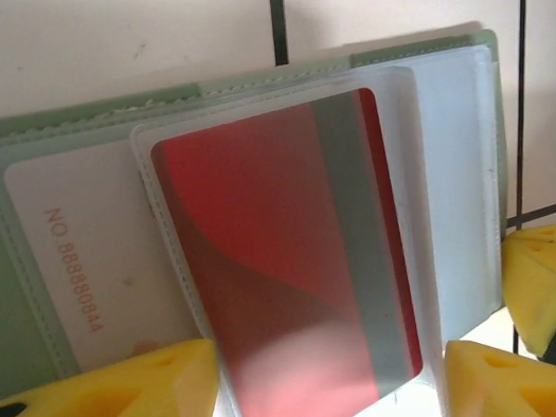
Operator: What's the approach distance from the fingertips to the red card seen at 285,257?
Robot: 18 mm
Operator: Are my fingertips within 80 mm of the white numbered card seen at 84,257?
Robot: Yes
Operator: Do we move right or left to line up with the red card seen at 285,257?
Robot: Left
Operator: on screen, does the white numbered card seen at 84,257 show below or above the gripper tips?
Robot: Above
